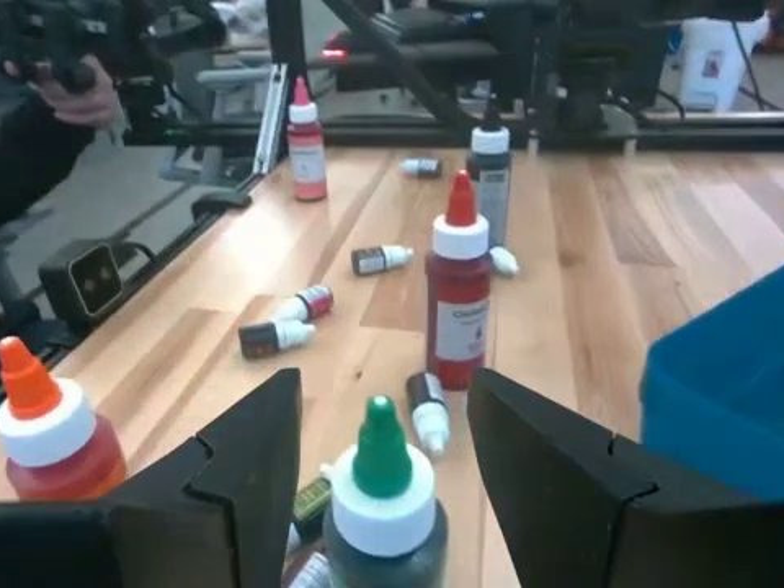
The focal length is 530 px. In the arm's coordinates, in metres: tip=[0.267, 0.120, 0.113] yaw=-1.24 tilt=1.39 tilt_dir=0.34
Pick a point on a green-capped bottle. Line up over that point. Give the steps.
Green-capped bottle: at (381, 492)
Going straight down, the gripper lands at: (383, 504)
Offset right in the picture ≈ 0.000 m
Offset up in the picture ≈ 0.002 m
Picture right, in the arm's axes = (cos(yaw), sin(yaw)) = (cos(-1.24), sin(-1.24)) = (0.325, -0.946)
Picture up, in the arm's axes = (-sin(yaw), cos(yaw)) = (0.946, 0.325)
Move = offset right * picture right + offset up * picture up = 0.000 * (0.325, -0.946) + 0.002 * (0.946, 0.325) = (0.002, 0.001) m
Goal = tip + move = (0.267, 0.120) + (0.002, 0.001) = (0.269, 0.121) m
Distance to move = sqrt(0.002^2 + 0.001^2) = 0.002 m
Already lined up (within 0.02 m)? 0.002 < 0.02, so yes
